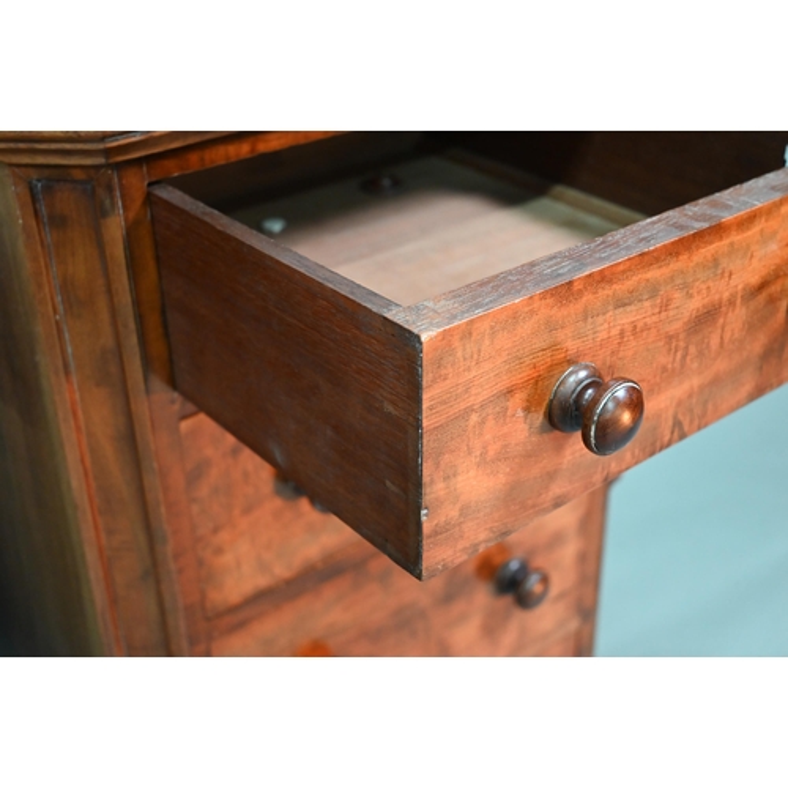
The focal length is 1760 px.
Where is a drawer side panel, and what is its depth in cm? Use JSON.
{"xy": [297, 369], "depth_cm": 76.4}
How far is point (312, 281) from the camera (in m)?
0.730
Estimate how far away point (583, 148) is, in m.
0.964
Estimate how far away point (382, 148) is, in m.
0.998
